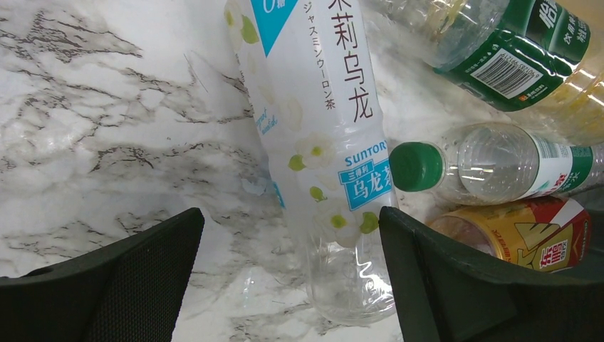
1. To move the view from the green cap near [416, 158] over to the green label near [527, 57], should the frame pan left or right?
1. left
2. right
2
2. To touch the green cap near [416, 158] and then the green label near [527, 57], should the gripper travel to the right or left?
1. left
2. right
2
3. In a top-to-bottom list of what's in the photo, would the green cap near [416, 158] be placed ahead of the green label near [527, 57]?
1. yes
2. no
2
4. Which of the green label near [527, 57] or the bottle near [491, 165] sits with a smaller gap to the image's upper border?
1. the bottle
2. the green label
2
